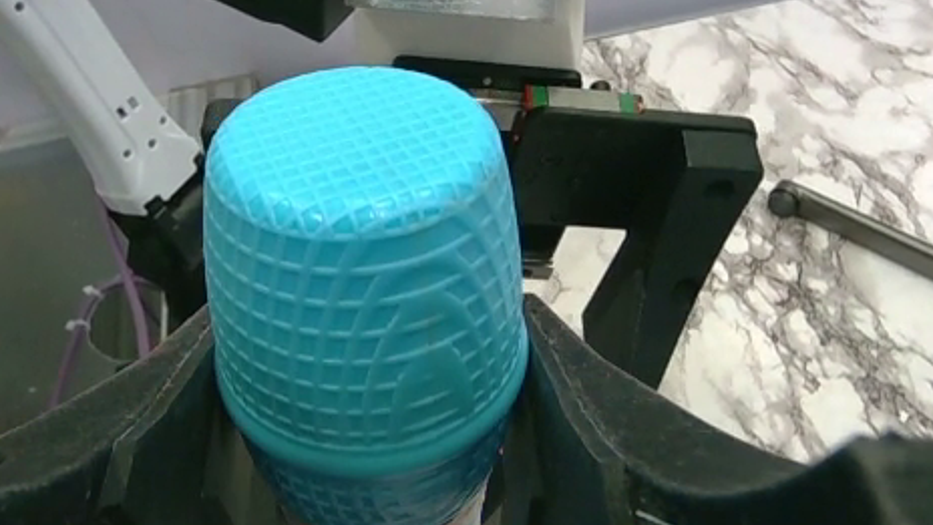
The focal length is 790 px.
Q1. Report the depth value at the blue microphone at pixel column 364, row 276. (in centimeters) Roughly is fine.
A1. About 9 cm.

